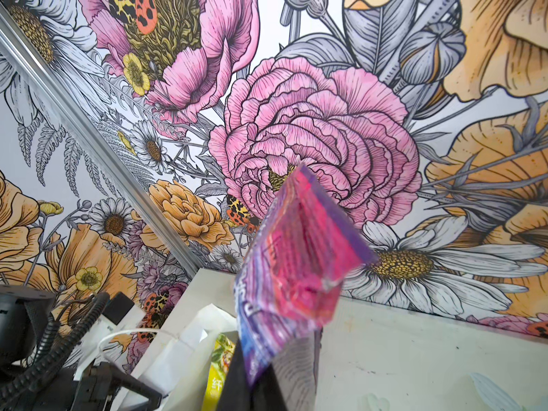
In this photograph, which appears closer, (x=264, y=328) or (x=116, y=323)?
(x=264, y=328)

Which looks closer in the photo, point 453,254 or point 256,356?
point 256,356

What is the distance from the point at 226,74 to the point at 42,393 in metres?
0.41

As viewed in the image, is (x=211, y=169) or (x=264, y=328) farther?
(x=211, y=169)

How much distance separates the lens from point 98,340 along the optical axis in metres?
0.25

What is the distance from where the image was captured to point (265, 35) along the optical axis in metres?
0.28

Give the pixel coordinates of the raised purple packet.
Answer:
(297, 263)

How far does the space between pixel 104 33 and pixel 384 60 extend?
420 millimetres

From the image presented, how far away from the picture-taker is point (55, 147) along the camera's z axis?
0.47 m

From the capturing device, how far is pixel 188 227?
0.66 m

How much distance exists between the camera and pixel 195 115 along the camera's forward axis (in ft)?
1.29

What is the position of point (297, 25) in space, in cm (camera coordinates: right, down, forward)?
(2.4, -18.6, 26.7)

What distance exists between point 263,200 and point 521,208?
0.35 m

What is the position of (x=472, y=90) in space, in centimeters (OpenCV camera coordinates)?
(19.2, -10.5, 25.2)

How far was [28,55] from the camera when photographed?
1.386 feet

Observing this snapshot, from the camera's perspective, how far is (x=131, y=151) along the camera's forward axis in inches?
20.77

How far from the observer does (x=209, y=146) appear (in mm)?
426

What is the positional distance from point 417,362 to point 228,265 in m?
0.50
